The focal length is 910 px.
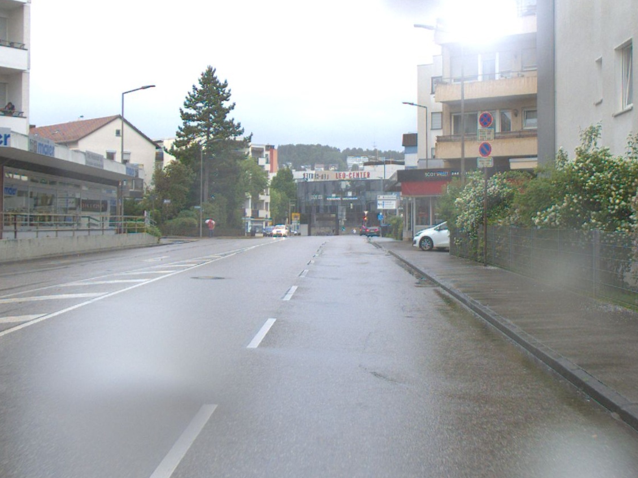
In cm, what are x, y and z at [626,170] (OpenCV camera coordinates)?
(565, -120, 1657)

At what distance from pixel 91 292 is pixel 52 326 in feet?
14.9

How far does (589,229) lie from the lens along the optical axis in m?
16.3

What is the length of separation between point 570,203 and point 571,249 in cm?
92

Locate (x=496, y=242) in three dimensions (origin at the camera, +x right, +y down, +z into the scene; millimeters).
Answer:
(4930, 82, 25271)

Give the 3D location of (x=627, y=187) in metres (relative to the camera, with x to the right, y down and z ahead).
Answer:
(5.62, -0.90, 16.45)

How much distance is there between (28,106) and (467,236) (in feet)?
67.1

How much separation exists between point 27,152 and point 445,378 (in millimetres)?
28612

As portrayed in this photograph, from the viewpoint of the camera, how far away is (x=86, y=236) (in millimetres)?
40186

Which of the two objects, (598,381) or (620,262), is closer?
(598,381)

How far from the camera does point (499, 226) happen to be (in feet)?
82.0

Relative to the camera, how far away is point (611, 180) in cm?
1633

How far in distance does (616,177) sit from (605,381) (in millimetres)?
9109

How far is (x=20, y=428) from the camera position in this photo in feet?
21.3

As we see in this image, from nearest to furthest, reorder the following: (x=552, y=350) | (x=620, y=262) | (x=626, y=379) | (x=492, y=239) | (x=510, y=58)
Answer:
(x=626, y=379)
(x=552, y=350)
(x=620, y=262)
(x=492, y=239)
(x=510, y=58)

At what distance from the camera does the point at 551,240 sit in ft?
60.8

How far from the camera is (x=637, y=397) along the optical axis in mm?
7185

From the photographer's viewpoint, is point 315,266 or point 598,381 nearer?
point 598,381

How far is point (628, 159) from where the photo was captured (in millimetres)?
19687

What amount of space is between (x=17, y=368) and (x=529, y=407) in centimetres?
479

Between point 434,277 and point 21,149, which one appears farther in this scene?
point 21,149

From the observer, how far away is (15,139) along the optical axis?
3193cm

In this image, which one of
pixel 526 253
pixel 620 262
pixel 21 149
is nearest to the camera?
pixel 620 262
